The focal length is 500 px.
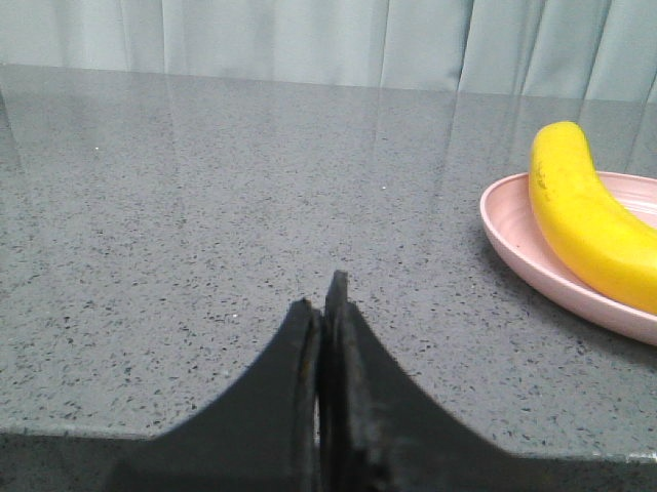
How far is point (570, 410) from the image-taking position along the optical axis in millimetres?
198

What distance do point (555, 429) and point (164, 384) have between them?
0.492ft

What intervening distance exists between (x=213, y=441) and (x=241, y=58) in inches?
28.68

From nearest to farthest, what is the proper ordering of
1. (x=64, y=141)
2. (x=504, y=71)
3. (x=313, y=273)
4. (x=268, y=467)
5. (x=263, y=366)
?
(x=268, y=467) < (x=263, y=366) < (x=313, y=273) < (x=64, y=141) < (x=504, y=71)

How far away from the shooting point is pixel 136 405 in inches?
7.45

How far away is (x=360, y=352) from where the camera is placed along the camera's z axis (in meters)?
0.093

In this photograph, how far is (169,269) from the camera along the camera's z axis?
0.273 m

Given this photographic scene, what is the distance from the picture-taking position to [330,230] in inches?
12.77

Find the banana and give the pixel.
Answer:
(590, 231)

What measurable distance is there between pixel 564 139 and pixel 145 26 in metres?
0.603

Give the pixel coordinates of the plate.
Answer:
(534, 261)

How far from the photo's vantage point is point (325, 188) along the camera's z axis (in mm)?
387

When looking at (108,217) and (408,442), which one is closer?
(408,442)

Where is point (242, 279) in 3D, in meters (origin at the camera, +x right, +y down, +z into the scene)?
(-0.046, 0.030, 0.267)

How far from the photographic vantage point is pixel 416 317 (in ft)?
0.808

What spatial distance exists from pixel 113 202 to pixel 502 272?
0.836ft

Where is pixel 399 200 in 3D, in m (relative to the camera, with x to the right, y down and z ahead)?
(0.052, -0.017, 0.372)

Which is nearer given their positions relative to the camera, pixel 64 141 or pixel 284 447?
pixel 284 447

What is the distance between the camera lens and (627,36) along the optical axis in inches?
28.15
